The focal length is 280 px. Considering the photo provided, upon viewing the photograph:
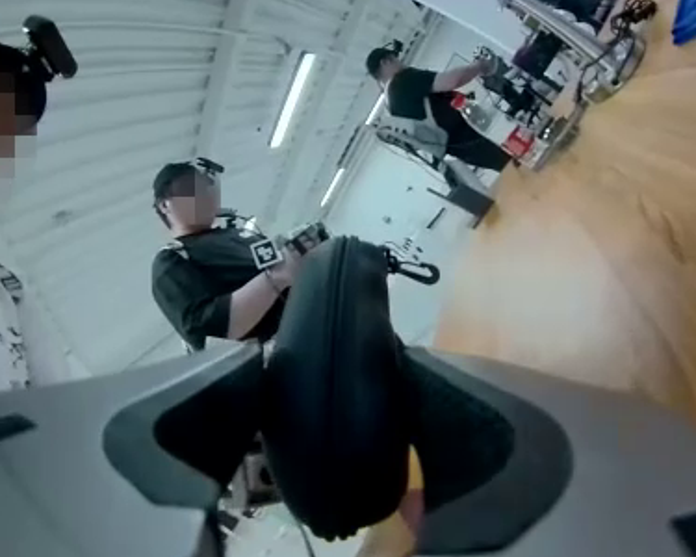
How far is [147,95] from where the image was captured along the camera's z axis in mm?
1485

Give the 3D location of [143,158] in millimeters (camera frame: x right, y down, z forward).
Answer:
(-1763, -946, 1898)

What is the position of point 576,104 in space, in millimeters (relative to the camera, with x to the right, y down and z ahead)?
(450, -302, 386)

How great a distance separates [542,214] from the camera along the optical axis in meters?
0.381

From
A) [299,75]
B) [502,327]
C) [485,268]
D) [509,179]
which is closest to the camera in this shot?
[502,327]

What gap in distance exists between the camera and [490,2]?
1.787 metres

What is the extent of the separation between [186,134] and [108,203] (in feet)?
3.101

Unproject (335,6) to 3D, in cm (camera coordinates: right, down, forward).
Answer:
(-11.2, -307.7, 225.3)

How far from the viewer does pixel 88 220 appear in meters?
1.786

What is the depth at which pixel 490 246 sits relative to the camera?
0.519m

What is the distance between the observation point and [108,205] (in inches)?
74.48

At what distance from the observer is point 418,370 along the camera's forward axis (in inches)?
4.09

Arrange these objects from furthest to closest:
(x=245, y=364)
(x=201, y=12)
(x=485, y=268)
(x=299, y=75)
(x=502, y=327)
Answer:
(x=299, y=75)
(x=201, y=12)
(x=485, y=268)
(x=502, y=327)
(x=245, y=364)

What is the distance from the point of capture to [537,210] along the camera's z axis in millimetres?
406

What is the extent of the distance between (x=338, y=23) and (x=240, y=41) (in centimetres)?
181.5

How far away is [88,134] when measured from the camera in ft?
4.276

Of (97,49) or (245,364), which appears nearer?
(245,364)

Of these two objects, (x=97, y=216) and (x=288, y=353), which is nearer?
(x=288, y=353)

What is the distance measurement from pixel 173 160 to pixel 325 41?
237.2 cm

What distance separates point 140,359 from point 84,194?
3187 millimetres

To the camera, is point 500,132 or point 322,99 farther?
point 322,99

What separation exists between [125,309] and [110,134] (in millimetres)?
2371

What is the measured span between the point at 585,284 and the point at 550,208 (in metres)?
0.194
